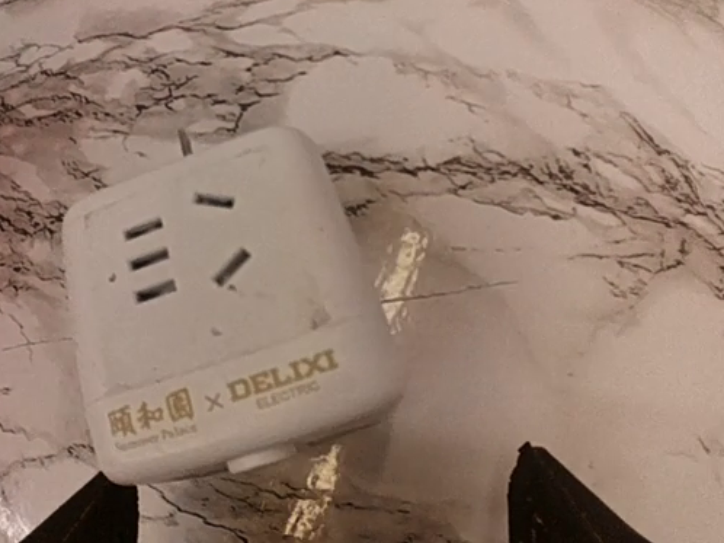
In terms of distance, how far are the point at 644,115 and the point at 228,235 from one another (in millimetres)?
159

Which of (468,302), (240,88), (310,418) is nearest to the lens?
(310,418)

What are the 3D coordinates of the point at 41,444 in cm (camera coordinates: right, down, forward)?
(-9.5, 5.5, 12.5)

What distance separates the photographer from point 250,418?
0.07 meters

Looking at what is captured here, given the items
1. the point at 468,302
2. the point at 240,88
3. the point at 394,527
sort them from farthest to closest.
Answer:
the point at 240,88
the point at 468,302
the point at 394,527

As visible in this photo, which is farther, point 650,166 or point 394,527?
point 650,166

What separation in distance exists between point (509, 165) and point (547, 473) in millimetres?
99

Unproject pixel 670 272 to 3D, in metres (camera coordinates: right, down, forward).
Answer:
(0.099, 0.002, 0.140)

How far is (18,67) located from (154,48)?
0.07 metres

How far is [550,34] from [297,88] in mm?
103

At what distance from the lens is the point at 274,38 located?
0.578 feet

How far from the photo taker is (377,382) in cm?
7.2

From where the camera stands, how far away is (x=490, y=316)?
13.8cm

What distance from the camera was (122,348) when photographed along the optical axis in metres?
0.07

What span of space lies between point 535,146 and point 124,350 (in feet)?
0.45

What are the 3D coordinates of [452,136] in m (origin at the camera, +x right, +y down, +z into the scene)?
(0.030, -0.043, 0.158)

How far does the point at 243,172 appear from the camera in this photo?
8.5 centimetres

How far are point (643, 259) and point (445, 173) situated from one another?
69mm

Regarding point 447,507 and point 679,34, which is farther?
point 679,34

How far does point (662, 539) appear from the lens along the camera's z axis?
0.371ft

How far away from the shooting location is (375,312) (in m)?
0.08

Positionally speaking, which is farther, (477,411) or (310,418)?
(477,411)

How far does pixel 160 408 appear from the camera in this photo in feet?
0.24
